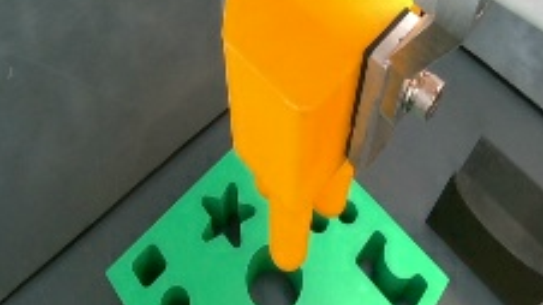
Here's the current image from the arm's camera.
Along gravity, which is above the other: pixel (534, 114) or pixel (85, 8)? pixel (85, 8)
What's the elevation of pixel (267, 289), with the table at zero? 0.000m
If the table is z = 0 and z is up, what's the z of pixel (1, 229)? 0.054m
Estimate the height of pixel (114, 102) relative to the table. 0.071m
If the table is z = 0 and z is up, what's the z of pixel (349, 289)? 0.050m
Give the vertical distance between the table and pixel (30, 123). 0.100m
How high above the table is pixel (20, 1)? 0.168m
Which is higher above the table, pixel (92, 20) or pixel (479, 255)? pixel (92, 20)
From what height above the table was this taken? 0.386m
